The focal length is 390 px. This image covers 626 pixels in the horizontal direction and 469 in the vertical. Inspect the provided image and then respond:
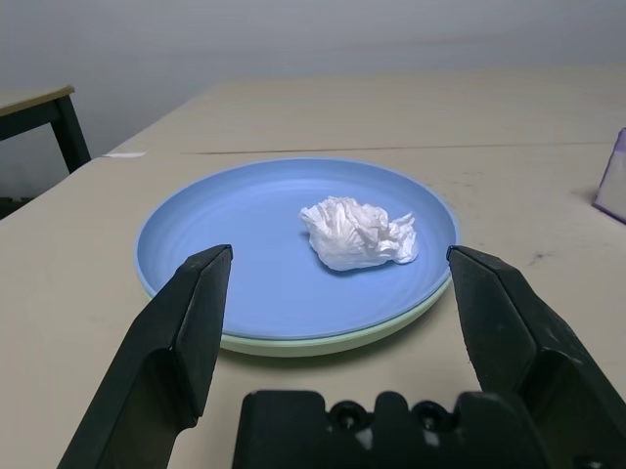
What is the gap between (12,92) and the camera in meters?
0.991

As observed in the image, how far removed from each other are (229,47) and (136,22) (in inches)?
12.68

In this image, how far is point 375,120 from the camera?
0.561 meters

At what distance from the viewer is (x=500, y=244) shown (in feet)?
0.861

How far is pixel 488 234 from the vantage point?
0.276m

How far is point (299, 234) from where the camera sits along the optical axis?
266 mm

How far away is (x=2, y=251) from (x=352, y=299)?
0.270 metres

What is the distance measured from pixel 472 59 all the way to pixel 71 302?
1254mm

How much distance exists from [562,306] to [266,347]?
0.162 meters

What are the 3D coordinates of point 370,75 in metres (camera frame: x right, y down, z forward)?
(0.134, -0.375, 0.908)

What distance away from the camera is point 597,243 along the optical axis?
257mm

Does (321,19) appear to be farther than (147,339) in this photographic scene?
Yes

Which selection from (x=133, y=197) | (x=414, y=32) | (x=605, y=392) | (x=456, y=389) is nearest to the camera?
(x=605, y=392)

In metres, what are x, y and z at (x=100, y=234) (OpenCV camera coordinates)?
(-0.168, 0.000, 0.303)

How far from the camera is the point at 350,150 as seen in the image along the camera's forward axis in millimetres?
450

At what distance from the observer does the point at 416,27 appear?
1.131m

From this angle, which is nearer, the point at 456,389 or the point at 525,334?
the point at 525,334

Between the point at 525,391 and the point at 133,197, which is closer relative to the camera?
the point at 525,391

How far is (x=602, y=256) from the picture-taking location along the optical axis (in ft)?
0.803

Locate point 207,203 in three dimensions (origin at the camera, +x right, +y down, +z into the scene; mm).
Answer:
(-80, -24, 294)

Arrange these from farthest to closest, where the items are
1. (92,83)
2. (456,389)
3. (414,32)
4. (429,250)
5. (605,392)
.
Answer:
(92,83), (414,32), (429,250), (456,389), (605,392)

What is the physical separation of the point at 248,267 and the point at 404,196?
11.9 cm

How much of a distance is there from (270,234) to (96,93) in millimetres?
1487
